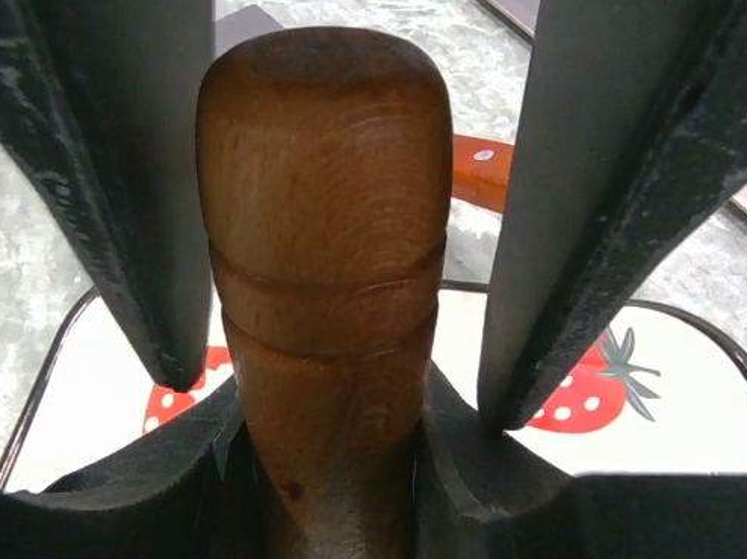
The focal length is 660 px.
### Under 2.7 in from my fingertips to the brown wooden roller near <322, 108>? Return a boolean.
False

